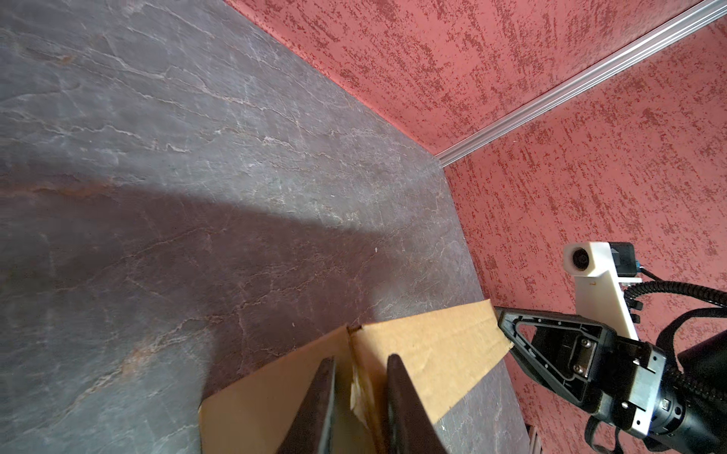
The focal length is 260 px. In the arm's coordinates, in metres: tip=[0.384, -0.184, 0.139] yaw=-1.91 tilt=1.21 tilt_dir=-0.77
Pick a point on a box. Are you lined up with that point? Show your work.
Box: at (432, 353)
Spot straight below the gripper: (358, 373)
Error right in the picture ≈ 0.050 m
Error up in the picture ≈ 0.009 m
Picture right, in the arm's axes = (cos(yaw), sin(yaw)) = (cos(-1.91), sin(-1.91)) = (-0.333, -0.943)
Picture up, in the arm's axes = (-sin(yaw), cos(yaw)) = (0.943, -0.333)
Move = error right × picture right + error up × picture up = 0.050 × (-0.333, -0.943) + 0.009 × (0.943, -0.333) = (-0.008, -0.050) m
Target = tip + move = (0.384, -0.184) + (-0.008, -0.050) = (0.376, -0.234) m
Distance to move = √((-0.008)² + (-0.050)²) = 0.051 m
Lined up (within 0.02 m)? 0.051 ≥ 0.02, so no
